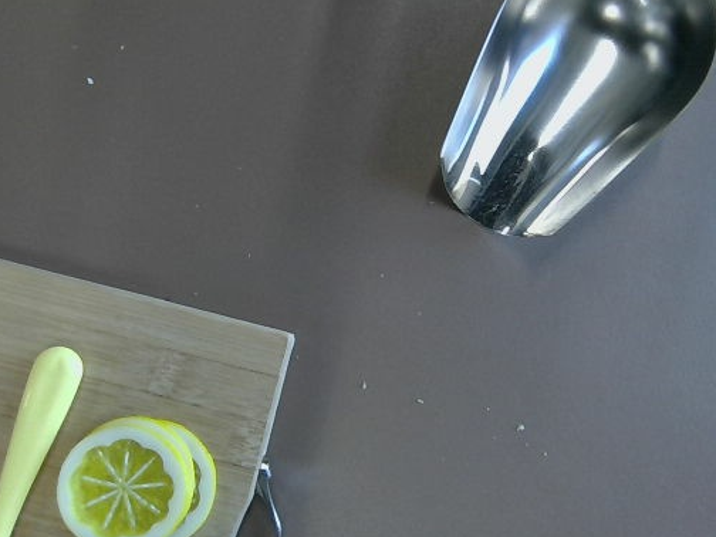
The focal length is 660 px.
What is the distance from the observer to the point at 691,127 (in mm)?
330

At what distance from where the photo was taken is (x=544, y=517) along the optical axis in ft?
1.063

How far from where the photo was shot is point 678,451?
324mm

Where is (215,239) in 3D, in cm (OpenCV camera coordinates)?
(-7.2, -1.5, 33.3)

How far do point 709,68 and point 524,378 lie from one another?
16.8 centimetres

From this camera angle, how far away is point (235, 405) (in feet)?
1.025

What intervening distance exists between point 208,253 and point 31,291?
0.083 metres

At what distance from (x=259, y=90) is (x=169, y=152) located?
0.181ft

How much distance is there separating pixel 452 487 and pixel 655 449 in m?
0.104

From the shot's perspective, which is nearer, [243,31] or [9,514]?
[9,514]

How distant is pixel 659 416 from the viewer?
0.325 m

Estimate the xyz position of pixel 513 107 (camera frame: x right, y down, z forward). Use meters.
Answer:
(0.074, -0.077, 0.310)

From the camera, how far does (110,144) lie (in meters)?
0.336

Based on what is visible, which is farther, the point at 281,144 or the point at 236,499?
the point at 281,144

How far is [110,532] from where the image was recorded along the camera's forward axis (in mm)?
298

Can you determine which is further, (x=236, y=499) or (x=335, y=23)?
(x=335, y=23)

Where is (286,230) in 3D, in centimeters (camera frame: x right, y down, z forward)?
(-3.6, -1.9, 33.2)

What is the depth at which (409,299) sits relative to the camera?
0.330m

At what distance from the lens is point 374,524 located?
32.5 cm

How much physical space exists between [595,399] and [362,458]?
0.394ft

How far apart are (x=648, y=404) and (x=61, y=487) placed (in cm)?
28.1
